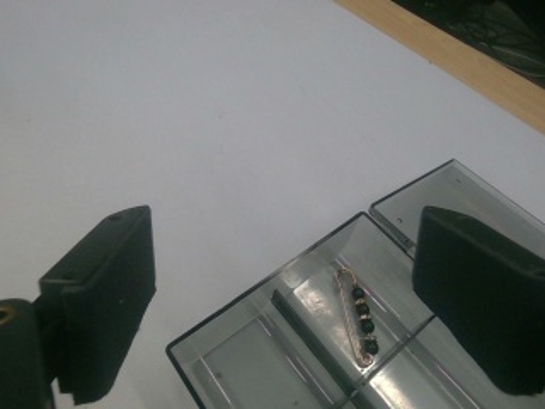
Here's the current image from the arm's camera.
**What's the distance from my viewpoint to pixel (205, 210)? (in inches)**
The depth is 9.7 in.

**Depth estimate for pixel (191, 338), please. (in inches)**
The depth is 6.3 in.

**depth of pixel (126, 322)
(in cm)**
Around 7.7 cm.

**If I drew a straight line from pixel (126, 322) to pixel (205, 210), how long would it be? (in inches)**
My estimate is 6.8 in.

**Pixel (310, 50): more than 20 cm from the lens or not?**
yes

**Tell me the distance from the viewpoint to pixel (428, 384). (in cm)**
I'd estimate 19.8 cm.

